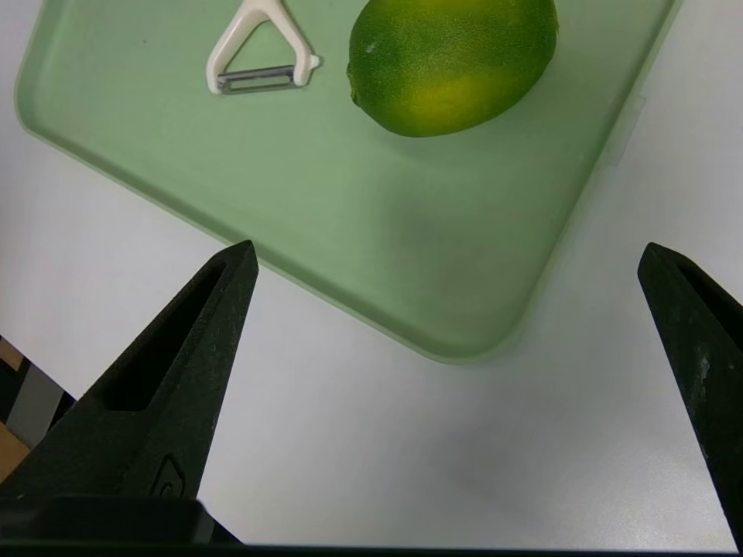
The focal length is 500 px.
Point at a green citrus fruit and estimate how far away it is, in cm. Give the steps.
Pixel: (451, 56)
Edge pixels: (347, 68), (545, 68)
Apparent size = 545 - 347 = 198 px
Real size ≈ 7.8 cm
Distance = focal length × real size / apparent size = 500 × 7.8 / 198 = 19.7 cm
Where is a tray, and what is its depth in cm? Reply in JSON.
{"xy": [410, 225], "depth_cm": 24.3}
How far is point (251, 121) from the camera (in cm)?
28.1
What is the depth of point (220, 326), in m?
0.103
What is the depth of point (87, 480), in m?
0.066
